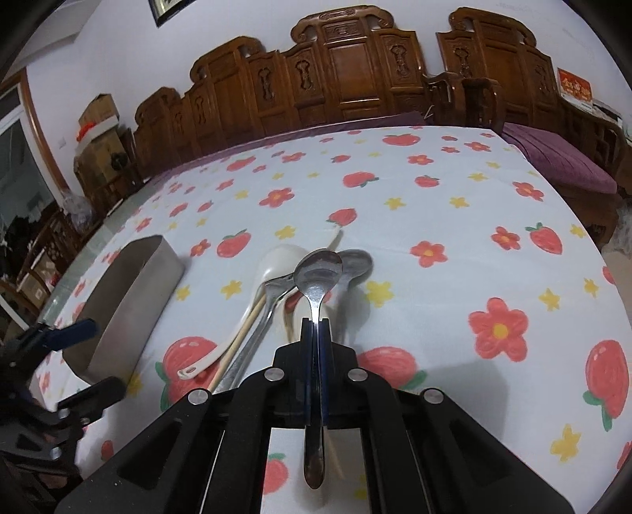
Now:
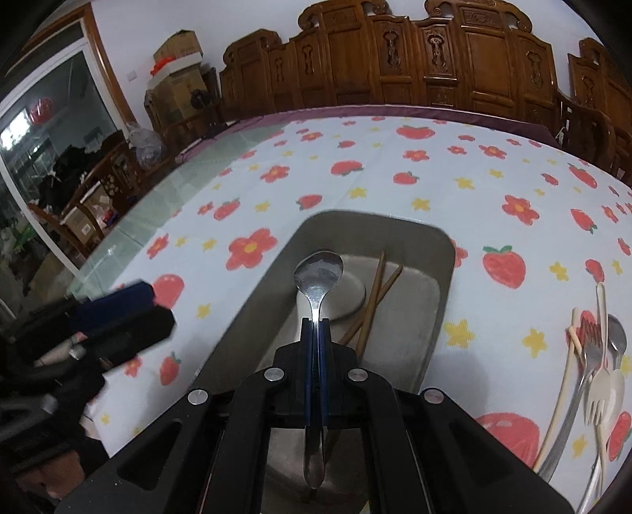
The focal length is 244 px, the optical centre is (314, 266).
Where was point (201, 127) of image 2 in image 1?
[122, 187]
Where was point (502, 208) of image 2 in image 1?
[259, 203]
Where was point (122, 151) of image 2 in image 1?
[58, 219]
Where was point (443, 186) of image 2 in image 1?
[224, 203]
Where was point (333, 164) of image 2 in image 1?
[173, 209]
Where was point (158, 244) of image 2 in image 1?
[80, 287]
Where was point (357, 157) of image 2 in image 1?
[188, 199]
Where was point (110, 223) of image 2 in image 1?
[55, 284]
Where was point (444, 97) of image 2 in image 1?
[315, 116]
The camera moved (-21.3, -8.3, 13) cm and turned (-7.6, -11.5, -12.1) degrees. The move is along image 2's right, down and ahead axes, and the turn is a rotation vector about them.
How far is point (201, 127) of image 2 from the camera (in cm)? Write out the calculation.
Match in image 1: (122, 187)
Lens distortion: too large to triangulate
Estimated depth ≈ 142.3 cm
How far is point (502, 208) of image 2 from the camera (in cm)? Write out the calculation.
Match in image 1: (259, 203)
Lens distortion: too large to triangulate
Estimated depth ≈ 22.2 cm
